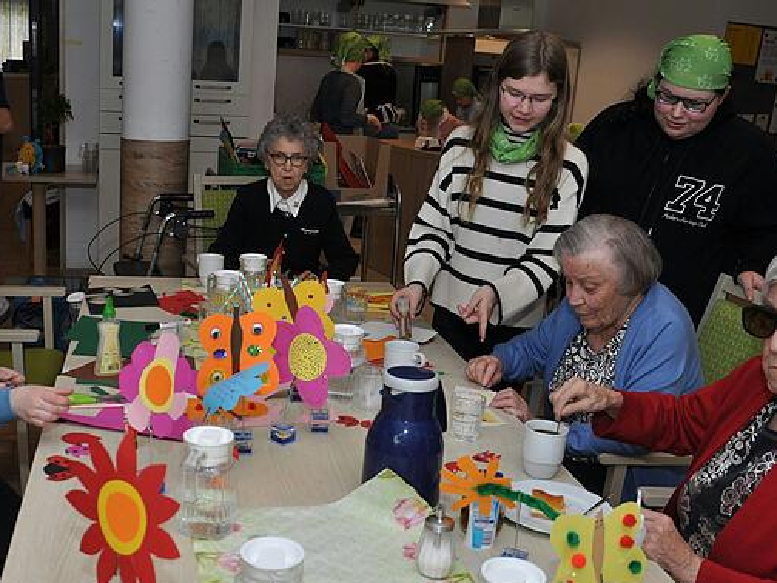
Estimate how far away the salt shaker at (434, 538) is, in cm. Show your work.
Edges: (438, 505), (438, 580)
Actual size ≈ 11.7 cm
Size in pixels = 580 - 505 = 75 px
Focal length ≈ 900 px
Distance from the camera = focal length × actual size / size in pixels = 900 × 11.7 / 75 = 140.4 cm
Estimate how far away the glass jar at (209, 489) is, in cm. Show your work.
Edges: (211, 425), (207, 539)
Actual size ≈ 19.4 cm
Size in pixels = √((211 - 207)² + (539 - 425)²) = 114 px
Distance from the camera = focal length × actual size / size in pixels = 900 × 19.4 / 114 = 153.2 cm
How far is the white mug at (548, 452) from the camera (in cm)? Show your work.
Edges: (545, 419), (545, 479)
Actual size ≈ 11.9 cm
Size in pixels = 479 - 419 = 60 px
Distance from the camera = focal length × actual size / size in pixels = 900 × 11.9 / 60 = 178.5 cm
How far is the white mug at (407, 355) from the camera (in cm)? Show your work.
Edges: (383, 357), (425, 357)
Actual size ≈ 9.8 cm
Size in pixels = 425 - 383 = 42 px
Distance from the camera = focal length × actual size / size in pixels = 900 × 9.8 / 42 = 210.0 cm
